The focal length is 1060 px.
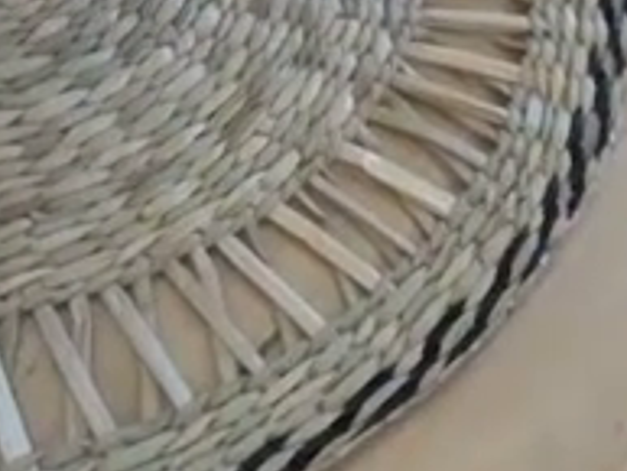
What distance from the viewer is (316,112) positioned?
29.0 cm

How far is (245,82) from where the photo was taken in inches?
11.48

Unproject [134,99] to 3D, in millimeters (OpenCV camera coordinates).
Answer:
(-42, -34, 286)

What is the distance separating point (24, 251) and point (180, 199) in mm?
37

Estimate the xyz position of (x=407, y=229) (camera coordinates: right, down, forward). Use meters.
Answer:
(0.025, -0.002, 0.279)

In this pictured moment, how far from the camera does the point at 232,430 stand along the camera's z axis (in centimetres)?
25.4

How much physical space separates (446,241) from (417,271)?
1.2 centimetres

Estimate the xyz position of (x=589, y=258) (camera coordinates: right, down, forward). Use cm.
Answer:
(7.5, 0.6, 28.2)

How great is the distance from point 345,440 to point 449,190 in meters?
0.074

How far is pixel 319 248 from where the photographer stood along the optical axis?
275 millimetres

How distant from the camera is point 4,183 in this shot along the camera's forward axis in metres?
0.275

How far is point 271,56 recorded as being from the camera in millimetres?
295

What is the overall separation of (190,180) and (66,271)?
36mm

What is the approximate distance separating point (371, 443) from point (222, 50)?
11.2 centimetres

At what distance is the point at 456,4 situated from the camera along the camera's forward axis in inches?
12.12

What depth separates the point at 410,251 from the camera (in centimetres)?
27.6

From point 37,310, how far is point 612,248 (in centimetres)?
14.5

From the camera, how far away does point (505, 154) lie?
289 mm
